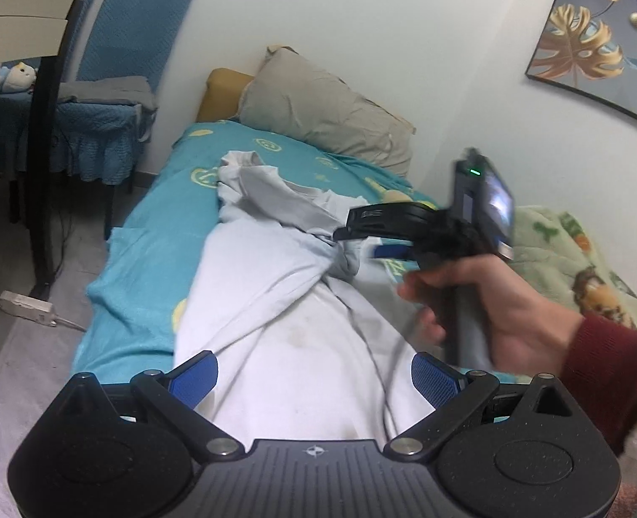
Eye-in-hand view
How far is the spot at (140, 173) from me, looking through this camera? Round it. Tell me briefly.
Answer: The estimated depth of the spot at (140, 173) from the camera is 113 cm.
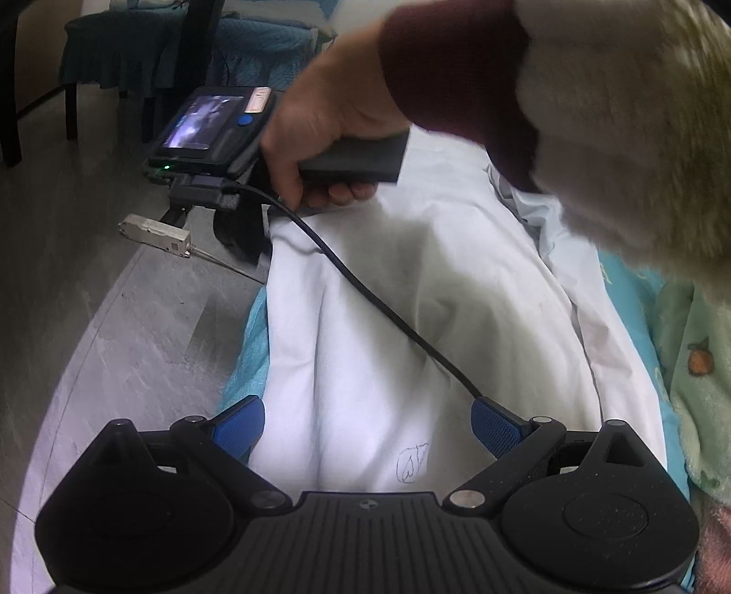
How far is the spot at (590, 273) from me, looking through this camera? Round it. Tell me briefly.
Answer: The estimated depth of the spot at (590, 273) from the camera is 31 cm.
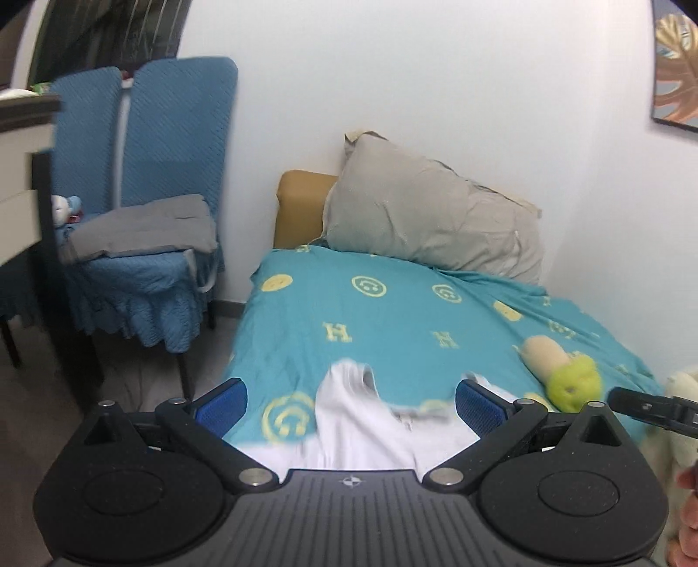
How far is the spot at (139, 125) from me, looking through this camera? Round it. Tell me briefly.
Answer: The estimated depth of the spot at (139, 125) from the camera is 71 cm.
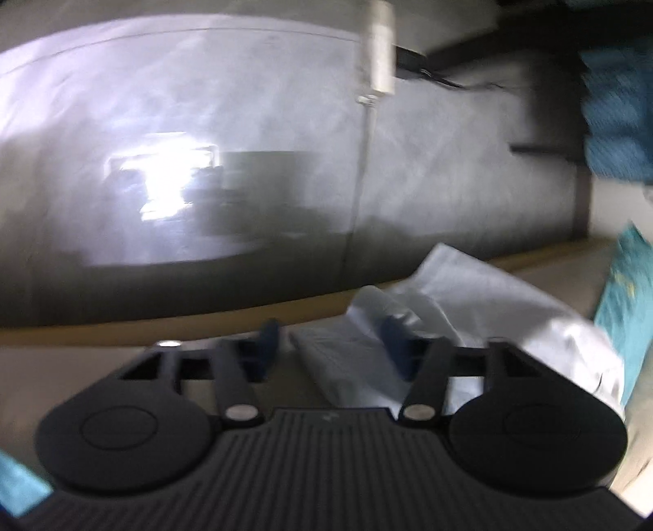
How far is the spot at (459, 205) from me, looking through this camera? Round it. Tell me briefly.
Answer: The estimated depth of the spot at (459, 205) from the camera is 50 cm.
